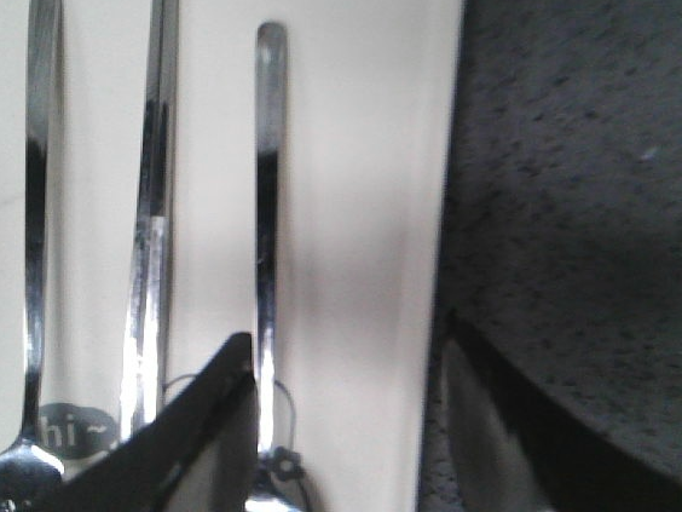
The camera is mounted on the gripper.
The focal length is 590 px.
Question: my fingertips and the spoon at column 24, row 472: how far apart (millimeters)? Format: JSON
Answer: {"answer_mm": 128}

